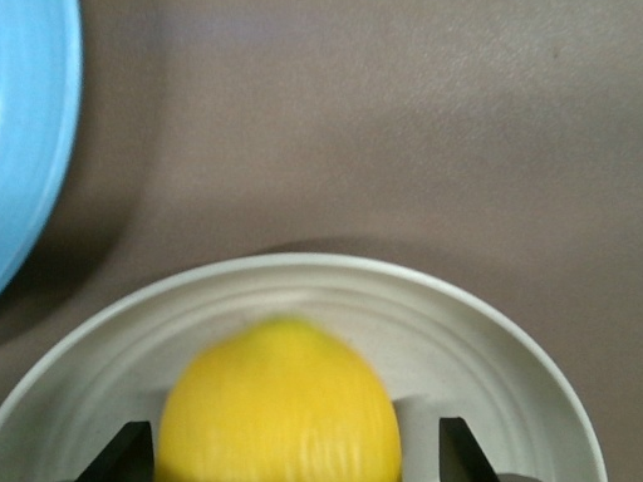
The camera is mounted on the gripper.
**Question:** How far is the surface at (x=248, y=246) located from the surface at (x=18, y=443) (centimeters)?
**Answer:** Roughly 8.7 centimetres.

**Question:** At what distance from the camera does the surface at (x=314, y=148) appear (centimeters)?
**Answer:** Roughly 15.1 centimetres.

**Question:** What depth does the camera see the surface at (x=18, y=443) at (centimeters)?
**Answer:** Roughly 13.9 centimetres.

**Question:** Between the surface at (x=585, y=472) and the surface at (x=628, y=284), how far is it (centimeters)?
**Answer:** Roughly 6.5 centimetres.

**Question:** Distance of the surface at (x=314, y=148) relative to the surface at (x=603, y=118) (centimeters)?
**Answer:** Roughly 9.4 centimetres.

